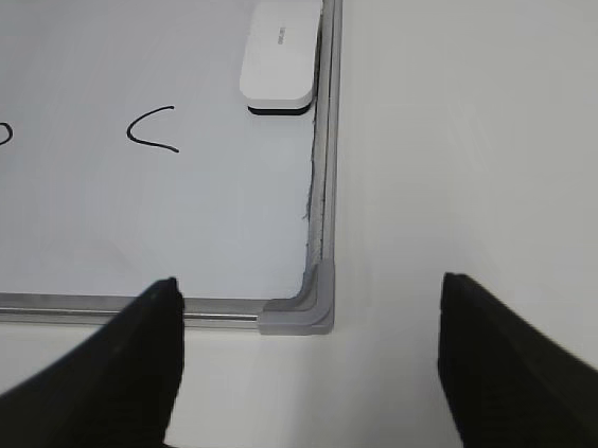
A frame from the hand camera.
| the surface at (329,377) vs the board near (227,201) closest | the surface at (329,377) |
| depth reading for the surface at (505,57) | 45.9cm |
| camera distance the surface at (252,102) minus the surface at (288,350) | 9.7cm |
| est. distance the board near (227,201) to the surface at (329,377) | 15.4cm |
